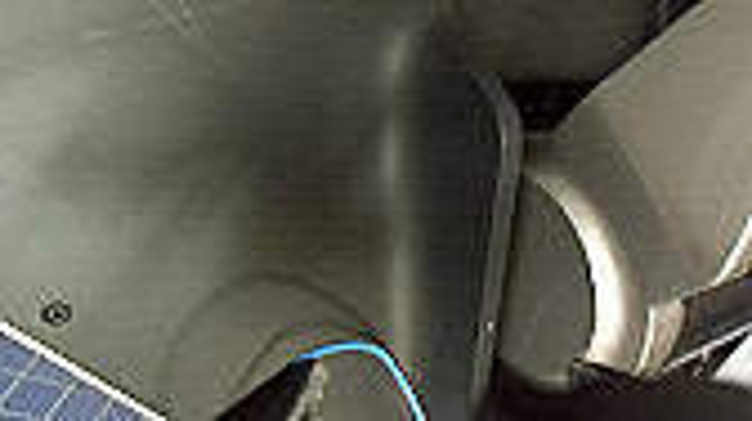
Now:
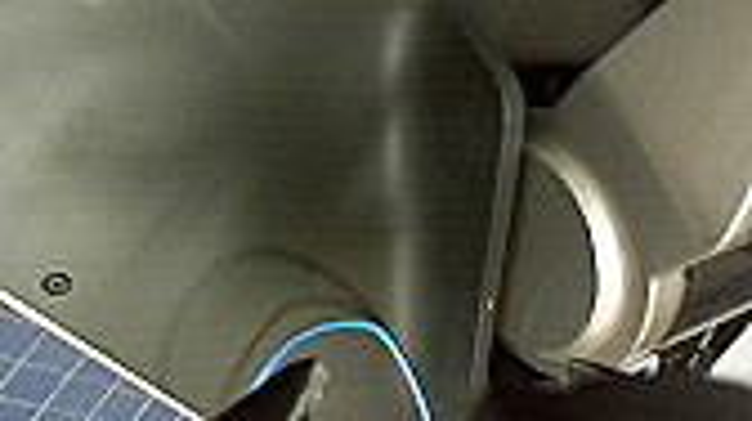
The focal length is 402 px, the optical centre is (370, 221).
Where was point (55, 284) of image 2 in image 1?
[56, 314]
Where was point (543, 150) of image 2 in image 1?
[541, 175]
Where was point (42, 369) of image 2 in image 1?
[40, 387]
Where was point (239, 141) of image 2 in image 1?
[237, 165]
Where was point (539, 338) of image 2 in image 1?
[539, 360]
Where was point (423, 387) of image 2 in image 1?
[422, 405]
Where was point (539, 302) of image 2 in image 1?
[539, 320]
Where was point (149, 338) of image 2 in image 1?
[149, 363]
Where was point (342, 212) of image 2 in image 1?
[341, 233]
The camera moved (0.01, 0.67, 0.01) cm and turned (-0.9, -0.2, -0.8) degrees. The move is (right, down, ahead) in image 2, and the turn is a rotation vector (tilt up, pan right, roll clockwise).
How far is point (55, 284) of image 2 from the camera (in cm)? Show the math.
In image 1: (56, 314)
Lens distortion: small
Without the rotation = (56, 314) rotated by (0.9, 0.2, 0.8) degrees = (58, 303)
Disparity in y = 303 - 284 = 19 px
Pixels from centre = 303 - 221 = 82 px
Depth = (focal length × move down - pixels from centre × move ahead) / disparity = (402 × 0.67 - 82 × 0.01) / 19 = (269.34 - 0.82) / 19 = 268.52 / 19 = 14.1 cm
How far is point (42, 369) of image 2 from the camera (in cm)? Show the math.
In image 1: (40, 387)
Lens distortion: small
Without the rotation = (40, 387) rotated by (0.9, 0.2, 0.8) degrees = (42, 375)
Disparity in y = 375 - 369 = 6 px, too small to triangulate
Depth by eye ≈ 47.6 cm
